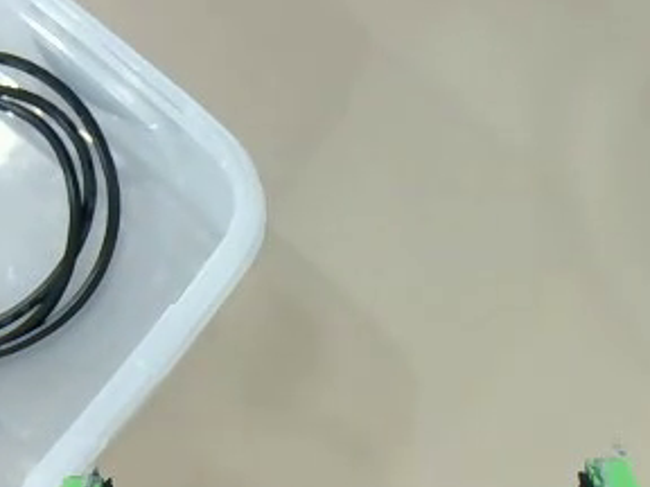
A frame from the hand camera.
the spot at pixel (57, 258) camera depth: 40.2 cm.
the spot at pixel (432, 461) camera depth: 38.3 cm.
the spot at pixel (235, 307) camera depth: 40.3 cm.
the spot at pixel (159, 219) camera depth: 41.0 cm.
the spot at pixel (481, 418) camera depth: 38.8 cm.
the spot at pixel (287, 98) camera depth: 43.2 cm.
